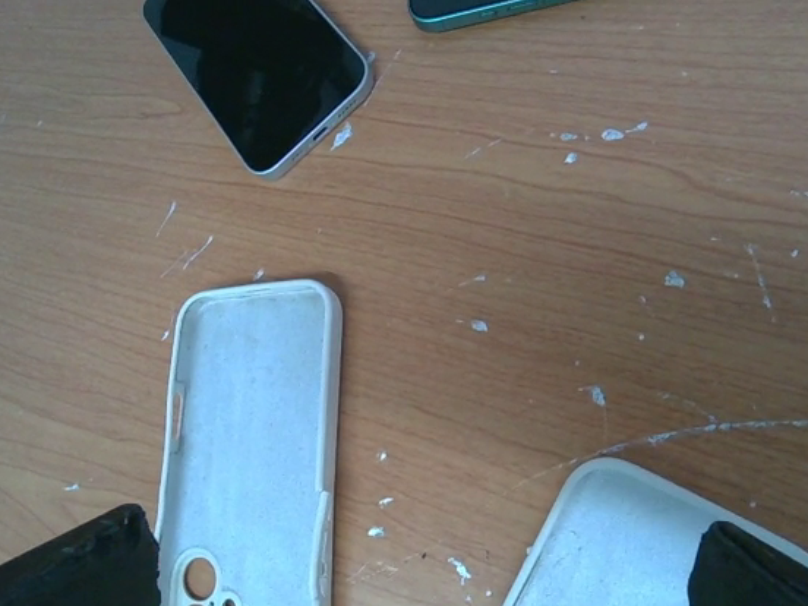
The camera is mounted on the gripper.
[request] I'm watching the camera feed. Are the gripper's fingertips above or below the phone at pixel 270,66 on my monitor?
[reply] In the frame, the gripper's fingertips are below the phone at pixel 270,66.
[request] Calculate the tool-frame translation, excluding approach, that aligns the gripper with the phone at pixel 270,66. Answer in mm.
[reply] The in-plane displacement from the gripper axis to the phone at pixel 270,66 amounts to 74 mm to the left and 64 mm up.
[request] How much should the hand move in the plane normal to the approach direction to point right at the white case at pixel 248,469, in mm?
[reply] Go 71 mm to the left and 78 mm down.
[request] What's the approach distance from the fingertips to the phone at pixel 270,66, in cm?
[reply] The phone at pixel 270,66: 22.7 cm.
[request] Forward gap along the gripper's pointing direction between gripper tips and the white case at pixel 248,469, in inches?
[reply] Roughly 4.3 in.
